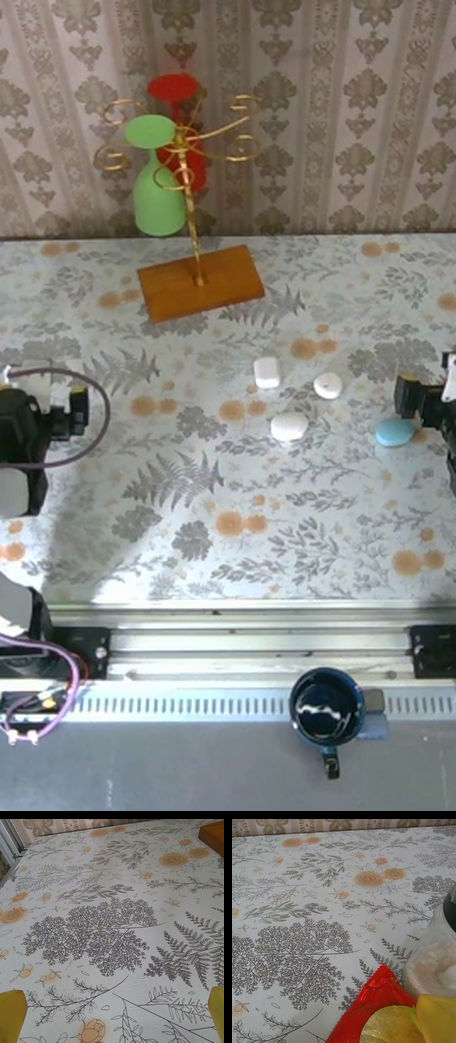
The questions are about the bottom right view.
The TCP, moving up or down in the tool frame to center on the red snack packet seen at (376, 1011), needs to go 3.8 cm down.
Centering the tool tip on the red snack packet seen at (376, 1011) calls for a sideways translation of 4.1 cm to the right.
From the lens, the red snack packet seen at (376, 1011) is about 13.7 cm away.
